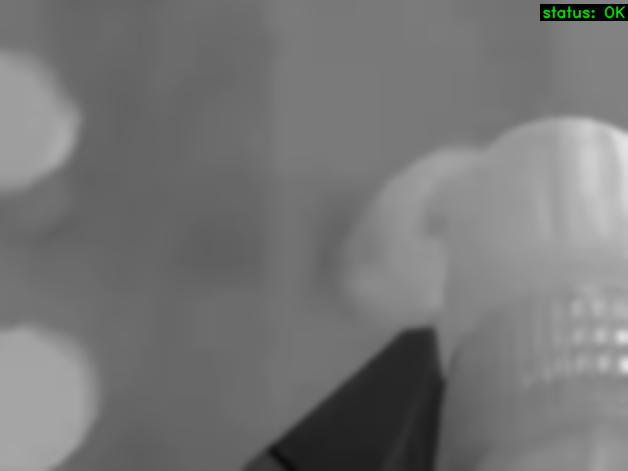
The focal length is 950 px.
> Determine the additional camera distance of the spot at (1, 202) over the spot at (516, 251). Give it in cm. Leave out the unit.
13.9
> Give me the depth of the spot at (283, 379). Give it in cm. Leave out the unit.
24.9
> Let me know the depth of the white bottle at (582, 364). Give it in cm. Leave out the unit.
8.6
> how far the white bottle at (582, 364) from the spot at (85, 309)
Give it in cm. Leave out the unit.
17.8
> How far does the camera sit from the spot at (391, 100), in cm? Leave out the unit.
27.0
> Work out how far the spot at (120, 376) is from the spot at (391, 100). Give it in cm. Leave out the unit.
10.3
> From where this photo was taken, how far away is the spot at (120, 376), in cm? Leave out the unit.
24.4
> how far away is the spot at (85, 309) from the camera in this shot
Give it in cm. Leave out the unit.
24.5
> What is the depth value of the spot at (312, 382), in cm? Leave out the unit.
25.0
